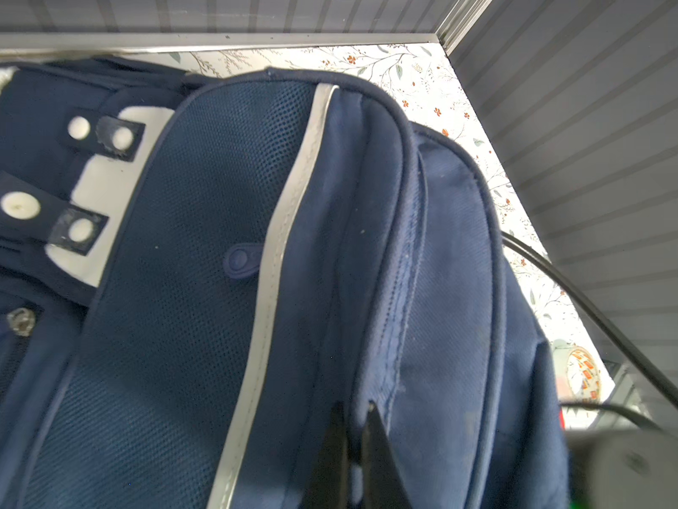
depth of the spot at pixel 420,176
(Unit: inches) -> That's 3.9 inches.
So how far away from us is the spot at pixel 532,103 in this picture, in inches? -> Its depth is about 20.5 inches.
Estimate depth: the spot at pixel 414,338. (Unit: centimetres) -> Estimated at 10.1 centimetres.
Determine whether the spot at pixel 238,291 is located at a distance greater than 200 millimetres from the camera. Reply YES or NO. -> NO
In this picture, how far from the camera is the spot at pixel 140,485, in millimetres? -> The depth is 122 millimetres.
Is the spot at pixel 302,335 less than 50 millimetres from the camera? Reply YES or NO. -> NO
